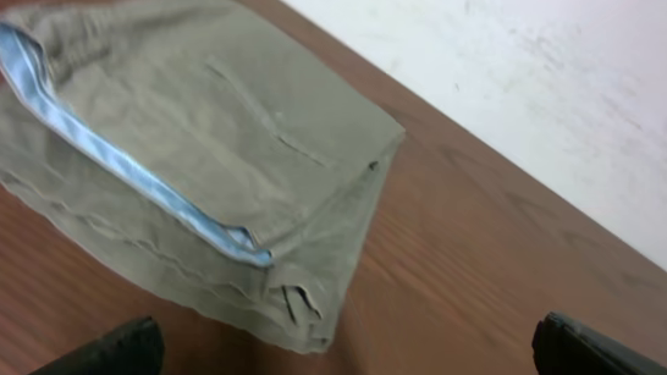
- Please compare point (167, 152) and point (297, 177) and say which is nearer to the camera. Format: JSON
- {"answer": "point (167, 152)"}
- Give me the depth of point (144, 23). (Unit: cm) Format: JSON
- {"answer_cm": 30.6}
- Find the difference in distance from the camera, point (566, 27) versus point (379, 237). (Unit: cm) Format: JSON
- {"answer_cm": 14.4}
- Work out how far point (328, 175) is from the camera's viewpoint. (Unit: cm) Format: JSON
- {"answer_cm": 31.4}
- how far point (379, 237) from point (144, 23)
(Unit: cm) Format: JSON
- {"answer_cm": 24.7}
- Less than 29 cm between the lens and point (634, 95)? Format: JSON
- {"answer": false}
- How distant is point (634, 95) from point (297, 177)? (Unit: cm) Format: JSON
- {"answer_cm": 47.1}
